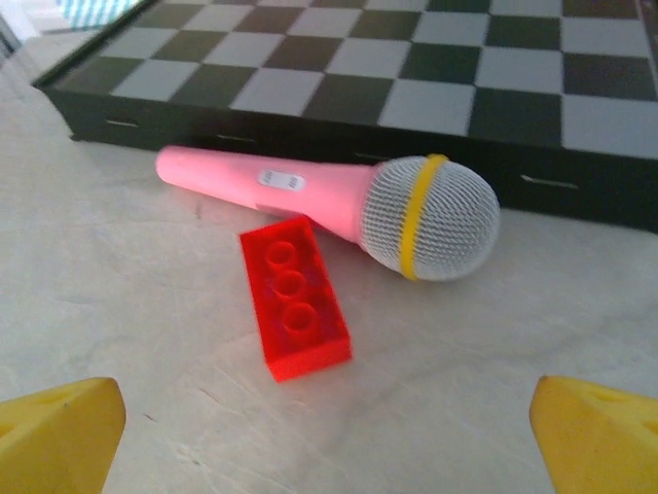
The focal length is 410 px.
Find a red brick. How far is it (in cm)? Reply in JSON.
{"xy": [295, 298], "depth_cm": 15.6}
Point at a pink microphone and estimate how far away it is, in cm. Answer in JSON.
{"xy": [338, 202], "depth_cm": 17.0}
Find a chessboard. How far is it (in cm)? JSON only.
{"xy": [410, 63], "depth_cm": 21.9}
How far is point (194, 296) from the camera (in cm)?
18.9
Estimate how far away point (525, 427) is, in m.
0.141
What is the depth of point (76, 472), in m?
0.079
